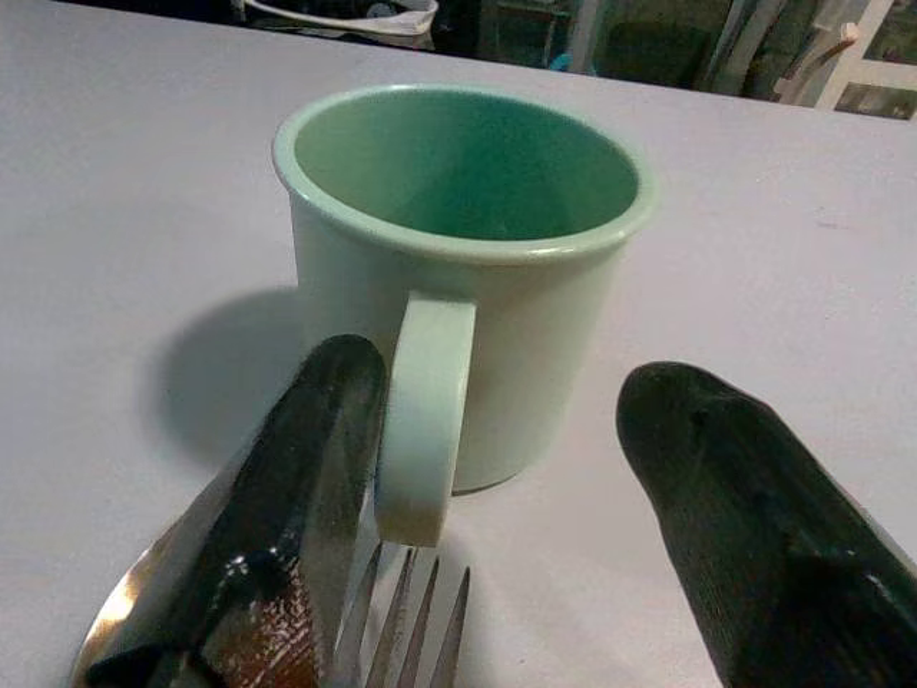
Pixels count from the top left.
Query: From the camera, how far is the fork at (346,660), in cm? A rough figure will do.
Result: 12 cm
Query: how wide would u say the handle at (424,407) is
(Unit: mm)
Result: 12 mm
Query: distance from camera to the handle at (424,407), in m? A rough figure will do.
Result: 0.09 m
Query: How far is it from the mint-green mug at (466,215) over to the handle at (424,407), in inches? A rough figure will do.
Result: 4 in
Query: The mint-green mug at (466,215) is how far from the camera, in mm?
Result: 190 mm
